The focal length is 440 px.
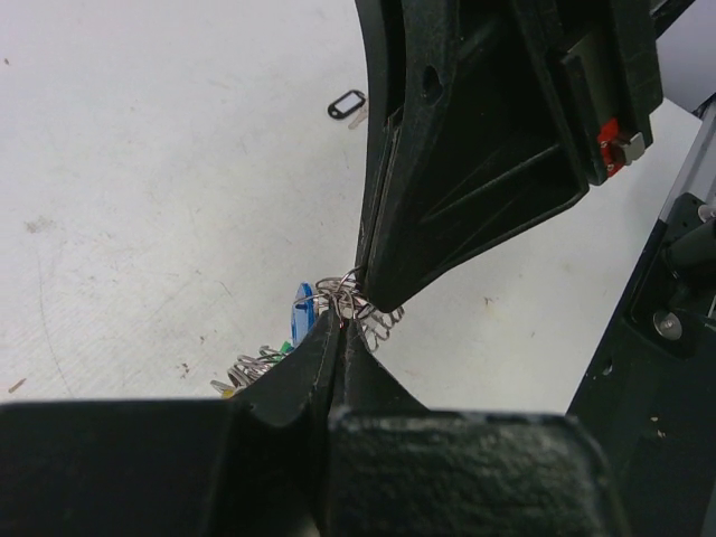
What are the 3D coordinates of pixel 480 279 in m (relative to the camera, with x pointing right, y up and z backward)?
(0.116, -0.005, -0.409)

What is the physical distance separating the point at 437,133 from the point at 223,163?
1.093 ft

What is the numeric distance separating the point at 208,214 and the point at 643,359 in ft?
1.378

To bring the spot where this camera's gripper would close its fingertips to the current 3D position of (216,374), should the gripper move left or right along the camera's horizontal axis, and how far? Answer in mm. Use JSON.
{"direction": "left", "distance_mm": 101}

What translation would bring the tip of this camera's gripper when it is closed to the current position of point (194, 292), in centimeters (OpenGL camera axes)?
(-12.6, 0.2, -20.7)

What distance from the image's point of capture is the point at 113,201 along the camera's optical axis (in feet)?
1.233

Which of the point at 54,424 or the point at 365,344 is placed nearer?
the point at 54,424

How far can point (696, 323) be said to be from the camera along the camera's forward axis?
1.388ft

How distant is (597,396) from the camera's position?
1.255ft

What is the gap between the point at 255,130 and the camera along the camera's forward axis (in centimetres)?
43.3

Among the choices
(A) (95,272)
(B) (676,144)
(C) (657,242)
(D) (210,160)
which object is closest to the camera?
(A) (95,272)

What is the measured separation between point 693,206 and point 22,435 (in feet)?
2.022

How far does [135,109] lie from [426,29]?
15.67 inches

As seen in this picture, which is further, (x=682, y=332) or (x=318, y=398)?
(x=682, y=332)

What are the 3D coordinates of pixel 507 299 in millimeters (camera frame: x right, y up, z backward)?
(140, -24, -406)

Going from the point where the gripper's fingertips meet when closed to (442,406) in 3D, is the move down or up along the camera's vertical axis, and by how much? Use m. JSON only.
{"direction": "down", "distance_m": 0.090}

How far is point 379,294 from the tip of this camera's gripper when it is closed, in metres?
0.017

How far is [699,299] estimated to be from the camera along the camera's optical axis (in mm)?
431

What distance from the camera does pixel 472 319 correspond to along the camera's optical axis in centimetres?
39.1

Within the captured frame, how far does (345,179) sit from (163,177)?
0.544ft

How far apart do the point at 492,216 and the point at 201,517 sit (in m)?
0.132

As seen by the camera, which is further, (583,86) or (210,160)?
(210,160)

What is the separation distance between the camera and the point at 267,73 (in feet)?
1.528

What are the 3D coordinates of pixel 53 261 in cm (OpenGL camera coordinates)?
(-24.1, 1.0, -34.6)

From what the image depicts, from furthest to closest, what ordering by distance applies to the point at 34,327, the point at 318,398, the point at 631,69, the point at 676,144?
the point at 676,144, the point at 34,327, the point at 631,69, the point at 318,398

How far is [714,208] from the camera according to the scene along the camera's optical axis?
48.2 centimetres

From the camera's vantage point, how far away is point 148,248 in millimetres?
364
